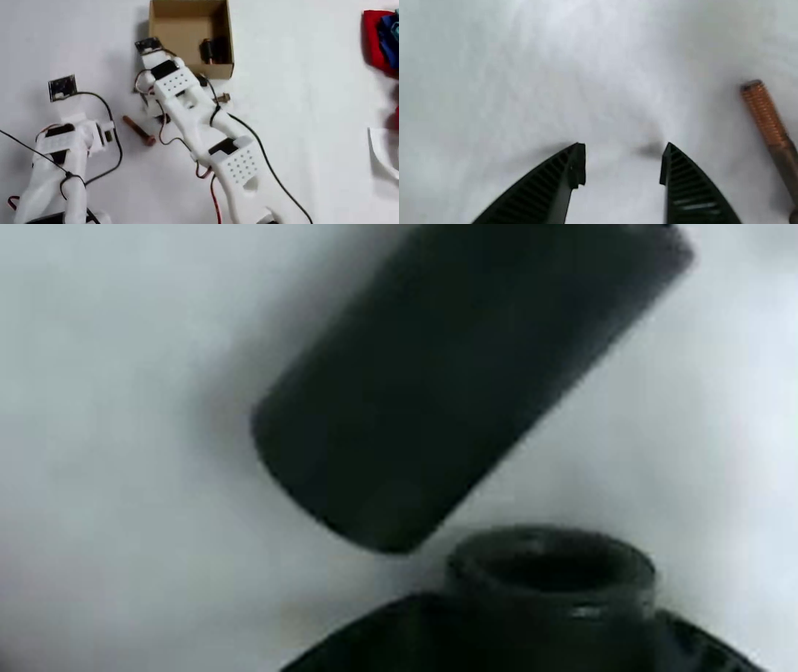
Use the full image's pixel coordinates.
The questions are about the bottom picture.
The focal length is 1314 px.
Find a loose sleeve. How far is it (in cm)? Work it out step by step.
Location: (478, 331)
Edges: (382, 263), (543, 417)
Apparent span = sqrt((543 - 382)^2 + (417 - 263)^2) = 223 px
Physical span: about 1.7 cm
Distance from the camera = focal length * physical span / apparent span = 1314 * 1.7 / 223 = 10.0 cm
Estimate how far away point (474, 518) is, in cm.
11.5
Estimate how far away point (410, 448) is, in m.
0.102
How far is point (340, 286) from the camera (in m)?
0.106
